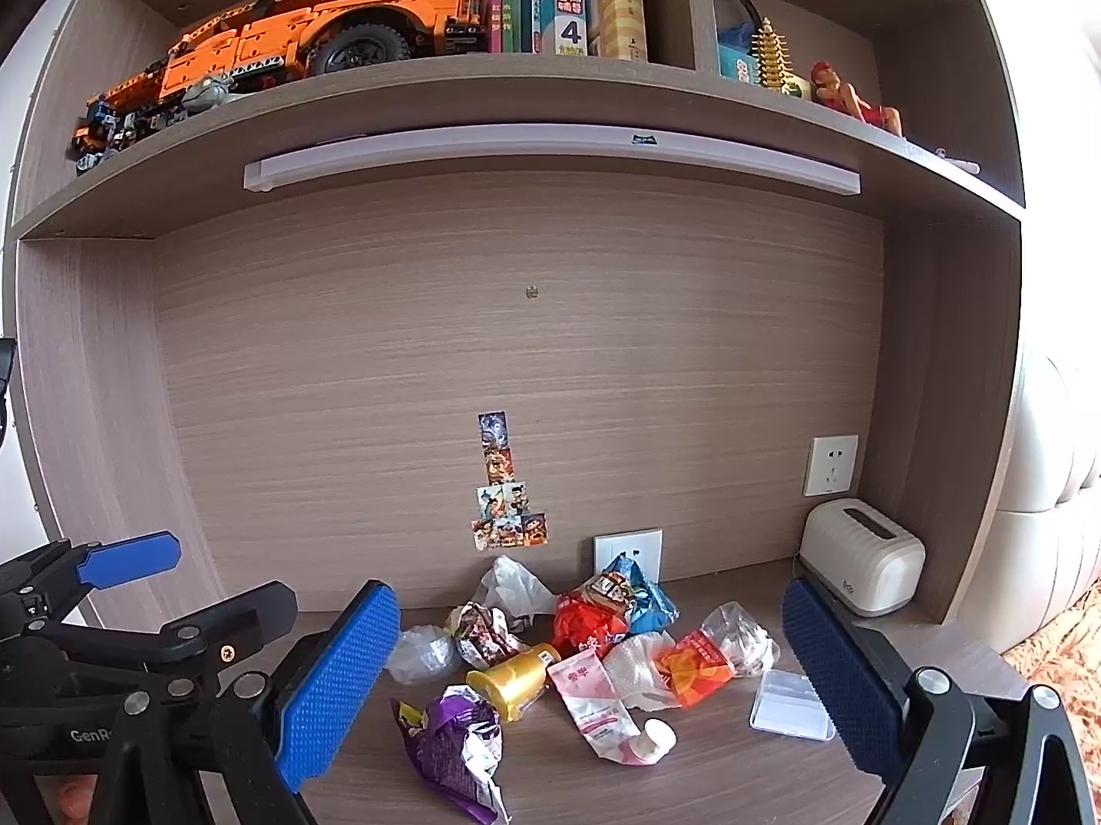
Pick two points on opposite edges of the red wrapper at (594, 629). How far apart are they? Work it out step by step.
Physical span ≈ 7.2 cm
Opposite edges: (554, 622), (624, 635)
Span in the image = √((624 − 554)² + (635 − 622)²) = 71 px
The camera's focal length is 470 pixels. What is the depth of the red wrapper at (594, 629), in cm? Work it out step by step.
Distance = focal length × physical span ÷ span in the image = 470 × 7.2 ÷ 71 = 47.7 cm
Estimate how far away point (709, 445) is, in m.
0.551
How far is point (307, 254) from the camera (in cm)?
38.4
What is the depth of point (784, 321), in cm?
51.7
